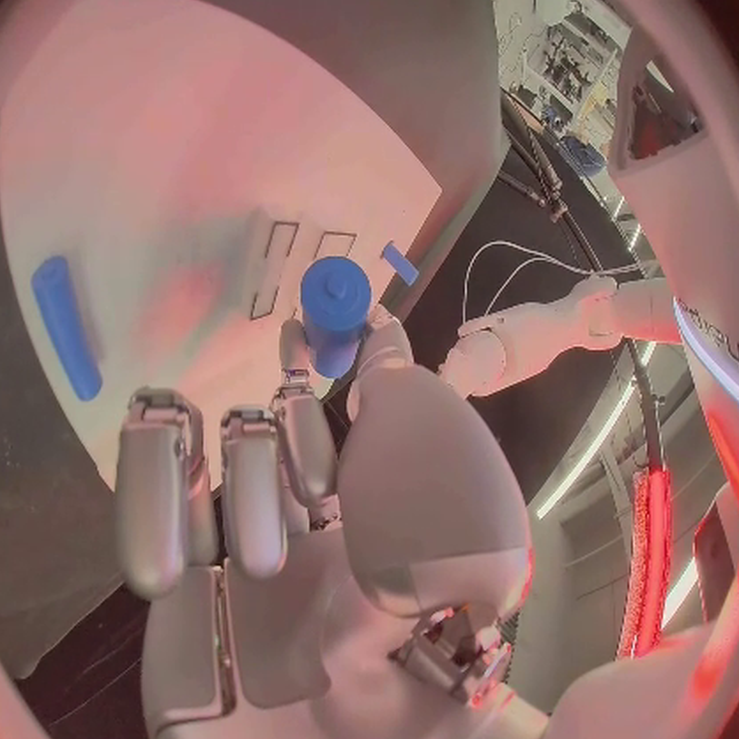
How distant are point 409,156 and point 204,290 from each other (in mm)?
192

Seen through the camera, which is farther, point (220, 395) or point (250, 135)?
point (220, 395)

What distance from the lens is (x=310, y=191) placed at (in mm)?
127

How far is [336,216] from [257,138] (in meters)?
0.085

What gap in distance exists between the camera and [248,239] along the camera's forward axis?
112 mm

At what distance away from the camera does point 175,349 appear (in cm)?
10.9

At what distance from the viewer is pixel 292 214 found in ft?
0.420

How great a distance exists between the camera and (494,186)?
1.942ft

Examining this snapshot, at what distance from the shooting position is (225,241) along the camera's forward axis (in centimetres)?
10.0

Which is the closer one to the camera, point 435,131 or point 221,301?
point 221,301

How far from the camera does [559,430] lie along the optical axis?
0.903m

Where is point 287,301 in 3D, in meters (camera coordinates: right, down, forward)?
(-0.056, -0.038, 0.157)

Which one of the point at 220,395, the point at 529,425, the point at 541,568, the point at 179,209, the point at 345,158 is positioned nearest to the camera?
the point at 179,209

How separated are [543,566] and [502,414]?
4.811 ft

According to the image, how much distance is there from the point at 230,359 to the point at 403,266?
0.611 ft

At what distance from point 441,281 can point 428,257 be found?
26.2cm

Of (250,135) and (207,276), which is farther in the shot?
(207,276)

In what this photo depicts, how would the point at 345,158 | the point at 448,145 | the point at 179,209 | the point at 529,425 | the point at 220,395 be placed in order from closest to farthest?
the point at 179,209 → the point at 345,158 → the point at 220,395 → the point at 448,145 → the point at 529,425

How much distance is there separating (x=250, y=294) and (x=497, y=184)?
763mm

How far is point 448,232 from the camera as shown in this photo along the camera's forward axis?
1.669ft

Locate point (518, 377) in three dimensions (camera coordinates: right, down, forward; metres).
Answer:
(0.271, 0.009, 0.389)

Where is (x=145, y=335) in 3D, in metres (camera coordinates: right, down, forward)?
(-0.110, -0.016, 0.085)

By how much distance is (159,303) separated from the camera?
85 mm
